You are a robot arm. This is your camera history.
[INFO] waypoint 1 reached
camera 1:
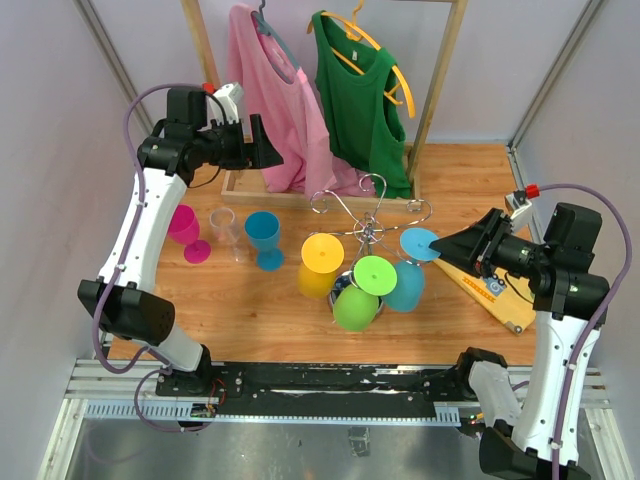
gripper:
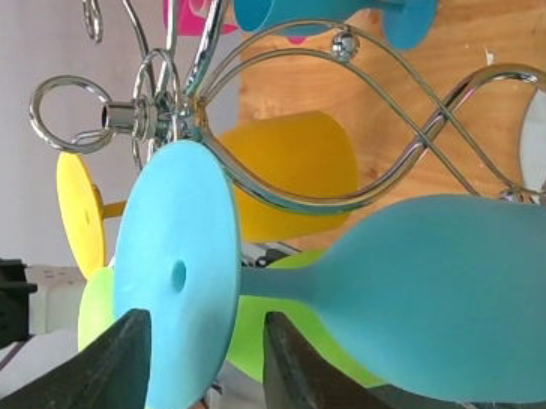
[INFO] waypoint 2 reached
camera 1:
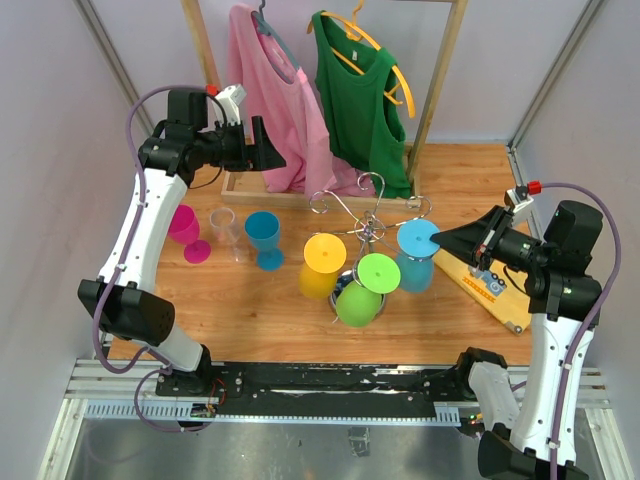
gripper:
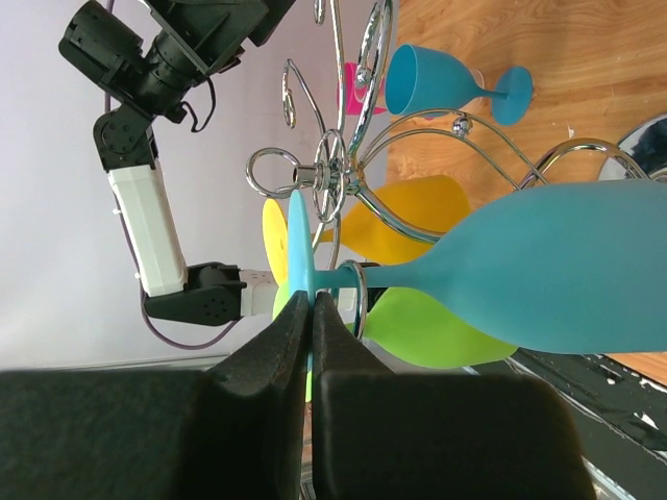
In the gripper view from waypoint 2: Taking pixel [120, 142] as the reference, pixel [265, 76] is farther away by 392 mm.
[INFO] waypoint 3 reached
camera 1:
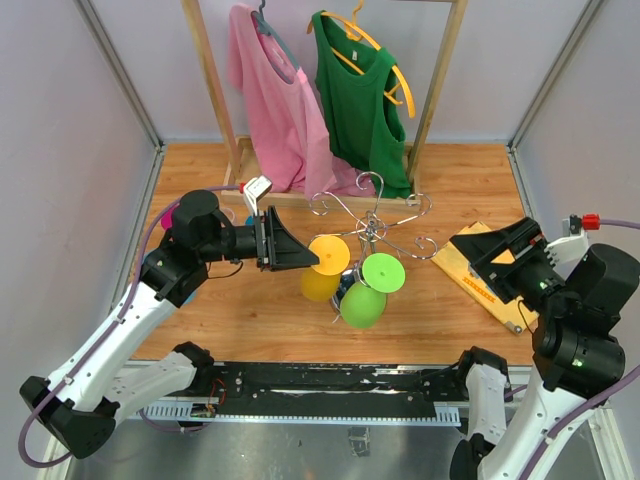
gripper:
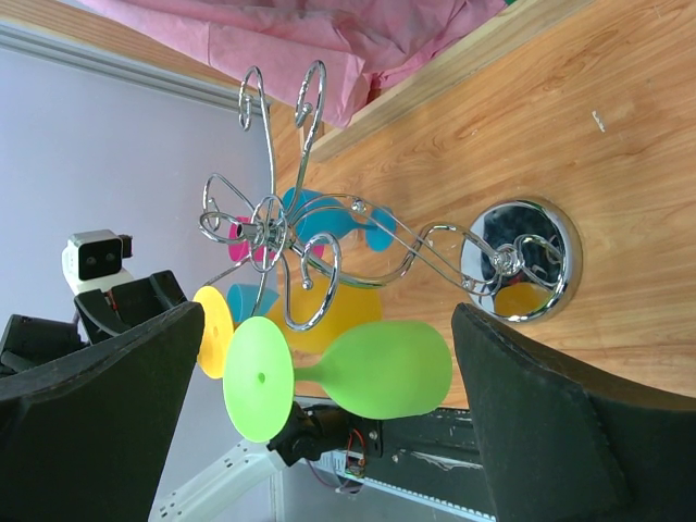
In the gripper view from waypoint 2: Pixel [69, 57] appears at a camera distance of 411 mm.
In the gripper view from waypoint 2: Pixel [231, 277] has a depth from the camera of 602 mm.
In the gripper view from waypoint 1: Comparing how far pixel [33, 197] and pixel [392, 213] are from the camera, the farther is pixel [33, 197].
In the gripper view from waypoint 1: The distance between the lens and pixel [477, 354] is 190 mm.
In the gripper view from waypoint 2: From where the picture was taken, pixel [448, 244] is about 155 mm away.
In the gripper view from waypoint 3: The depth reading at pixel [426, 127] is 628 mm.
